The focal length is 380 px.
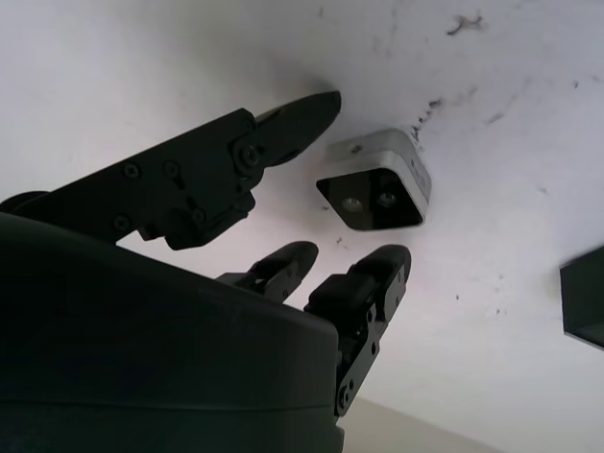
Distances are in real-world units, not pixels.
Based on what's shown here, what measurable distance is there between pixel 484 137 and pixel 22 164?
340 mm

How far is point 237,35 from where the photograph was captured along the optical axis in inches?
5.83

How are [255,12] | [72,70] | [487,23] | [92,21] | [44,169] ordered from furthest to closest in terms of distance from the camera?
1. [44,169]
2. [72,70]
3. [92,21]
4. [255,12]
5. [487,23]

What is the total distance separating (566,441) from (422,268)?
410mm

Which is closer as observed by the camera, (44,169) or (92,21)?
(92,21)

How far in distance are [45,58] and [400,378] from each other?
18.57 inches

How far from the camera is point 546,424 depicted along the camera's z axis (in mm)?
429

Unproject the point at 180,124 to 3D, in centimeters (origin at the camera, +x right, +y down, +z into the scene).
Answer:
(-6.5, -5.5, 20.3)

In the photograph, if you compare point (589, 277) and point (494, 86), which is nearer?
point (494, 86)

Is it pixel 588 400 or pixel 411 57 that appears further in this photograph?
pixel 588 400

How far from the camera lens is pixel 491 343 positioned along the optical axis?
30.0 centimetres

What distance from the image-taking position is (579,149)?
0.449 feet

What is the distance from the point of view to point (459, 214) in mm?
189

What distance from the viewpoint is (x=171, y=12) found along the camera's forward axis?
5.90 inches

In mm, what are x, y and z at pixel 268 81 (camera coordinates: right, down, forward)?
(-14, -62, 161)

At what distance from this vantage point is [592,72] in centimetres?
11.5

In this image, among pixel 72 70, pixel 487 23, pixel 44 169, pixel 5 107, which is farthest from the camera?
pixel 44 169

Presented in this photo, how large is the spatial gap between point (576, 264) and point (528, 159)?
7.0 cm

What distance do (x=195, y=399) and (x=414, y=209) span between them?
125 mm

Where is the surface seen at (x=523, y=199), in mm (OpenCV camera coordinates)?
(99, -12, 166)

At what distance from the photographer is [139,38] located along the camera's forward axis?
16.6 centimetres

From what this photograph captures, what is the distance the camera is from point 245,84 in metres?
0.167

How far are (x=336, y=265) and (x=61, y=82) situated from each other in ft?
0.661
